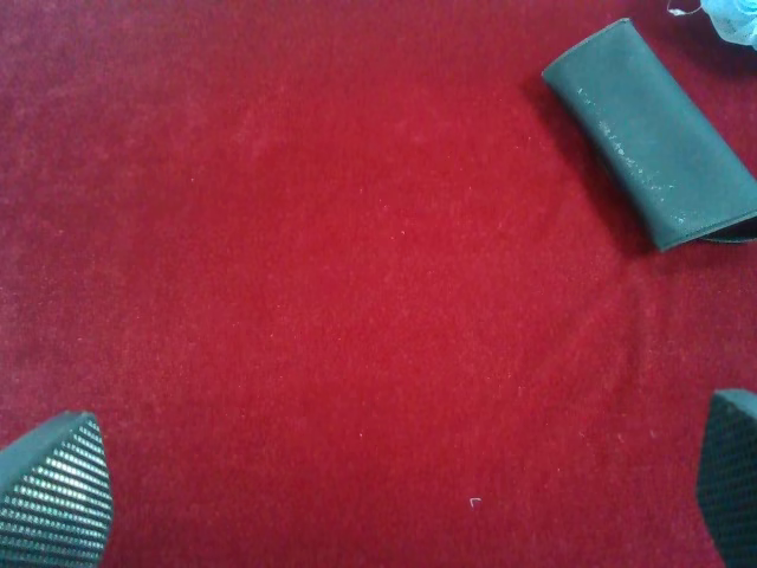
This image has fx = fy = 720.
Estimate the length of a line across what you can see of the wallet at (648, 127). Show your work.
Physical span ≈ 16.4 cm
Edge pixels: (588, 38), (725, 241)
Apparent span = √((725 - 588)² + (241 - 38)²) = 245 px
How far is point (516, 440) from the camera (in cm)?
37.3
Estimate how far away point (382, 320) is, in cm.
41.2
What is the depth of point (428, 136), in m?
0.491
